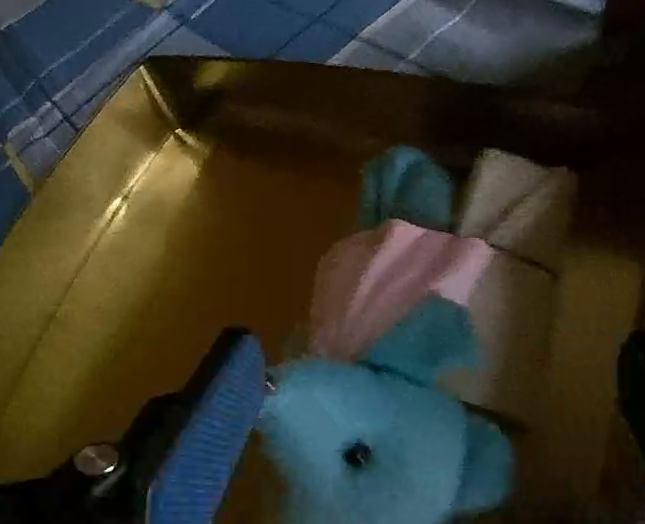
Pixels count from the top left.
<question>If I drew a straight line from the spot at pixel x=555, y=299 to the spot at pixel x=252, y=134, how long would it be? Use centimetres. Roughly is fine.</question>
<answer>19 cm.</answer>
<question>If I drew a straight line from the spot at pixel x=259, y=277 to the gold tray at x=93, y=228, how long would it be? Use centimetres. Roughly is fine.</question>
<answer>11 cm.</answer>
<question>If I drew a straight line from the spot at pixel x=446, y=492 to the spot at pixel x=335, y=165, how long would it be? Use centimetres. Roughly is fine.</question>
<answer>18 cm.</answer>
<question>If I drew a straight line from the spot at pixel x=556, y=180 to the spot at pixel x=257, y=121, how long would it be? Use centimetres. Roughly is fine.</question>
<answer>16 cm.</answer>
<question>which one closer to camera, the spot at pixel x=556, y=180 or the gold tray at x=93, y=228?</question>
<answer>The spot at pixel x=556, y=180.</answer>
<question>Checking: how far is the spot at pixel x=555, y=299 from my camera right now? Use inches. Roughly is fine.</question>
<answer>9 in.</answer>
